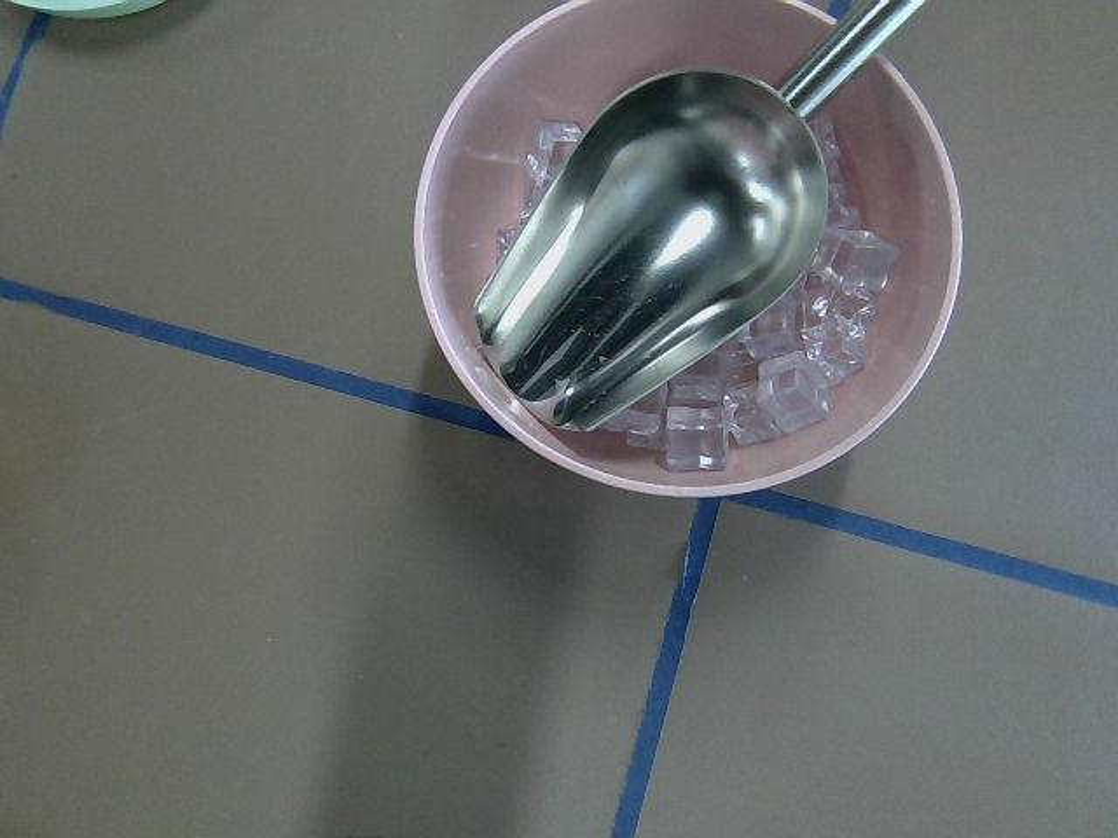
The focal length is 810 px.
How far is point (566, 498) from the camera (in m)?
0.378
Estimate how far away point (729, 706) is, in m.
0.362
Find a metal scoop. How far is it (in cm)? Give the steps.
Location: (682, 217)
Endpoints: (620, 98), (797, 276)
Apparent span = √((797 - 620)² + (276 - 98)²) = 251 px
True span ≈ 9.5 cm
Depth = focal length · true span / apparent span = 810 · 9.5 / 251 = 30.7 cm
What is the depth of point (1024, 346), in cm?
38.1
